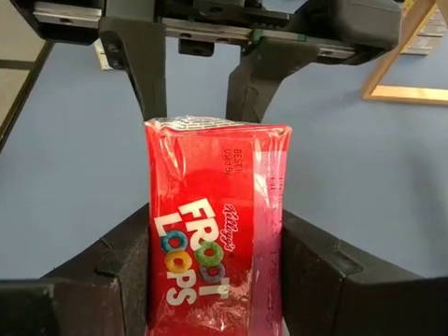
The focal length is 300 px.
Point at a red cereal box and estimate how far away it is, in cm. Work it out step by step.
Pixel: (217, 158)
Endpoints: (150, 226), (280, 226)
Size in the image = 280 - 150 = 130 px
Physical size: about 3.7 cm
Distance = focal length * physical size / size in the image = 300 * 3.7 / 130 = 8.5 cm
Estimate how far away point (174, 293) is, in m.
0.086
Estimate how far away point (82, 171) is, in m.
0.379
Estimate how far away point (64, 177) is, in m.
0.375
